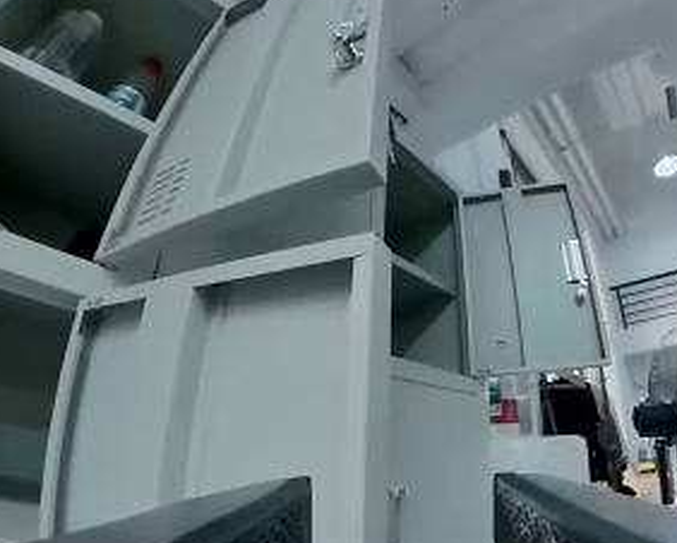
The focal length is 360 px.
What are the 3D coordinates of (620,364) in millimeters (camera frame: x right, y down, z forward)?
(4683, 1507, 4810)

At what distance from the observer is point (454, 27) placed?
141.6 cm

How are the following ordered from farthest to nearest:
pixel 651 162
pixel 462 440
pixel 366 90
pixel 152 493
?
pixel 651 162 → pixel 462 440 → pixel 366 90 → pixel 152 493

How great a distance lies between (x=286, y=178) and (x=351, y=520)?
0.166 m

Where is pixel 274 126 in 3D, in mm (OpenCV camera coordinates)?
(-48, -106, 262)

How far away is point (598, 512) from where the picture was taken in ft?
0.163

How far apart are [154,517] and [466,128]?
1.816 metres

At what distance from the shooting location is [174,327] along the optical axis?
0.202 meters

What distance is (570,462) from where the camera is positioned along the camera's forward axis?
0.749 meters

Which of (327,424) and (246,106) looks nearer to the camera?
(327,424)

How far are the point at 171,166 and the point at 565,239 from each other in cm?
69.8

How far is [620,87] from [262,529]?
17.495 ft

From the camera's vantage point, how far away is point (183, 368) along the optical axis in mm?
190

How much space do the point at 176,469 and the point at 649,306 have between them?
7.105 meters

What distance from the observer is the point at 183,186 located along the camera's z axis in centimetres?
27.1

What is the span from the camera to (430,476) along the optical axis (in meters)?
0.461

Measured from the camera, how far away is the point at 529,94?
1368mm

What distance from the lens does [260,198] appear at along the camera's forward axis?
0.684 feet

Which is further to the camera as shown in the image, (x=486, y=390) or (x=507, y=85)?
(x=507, y=85)

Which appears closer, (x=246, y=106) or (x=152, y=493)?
(x=152, y=493)

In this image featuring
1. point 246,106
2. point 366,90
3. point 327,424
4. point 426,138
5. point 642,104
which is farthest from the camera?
point 642,104

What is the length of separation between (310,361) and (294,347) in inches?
0.49

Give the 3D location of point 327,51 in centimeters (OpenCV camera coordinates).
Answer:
(-1.3, -18.3, 28.4)
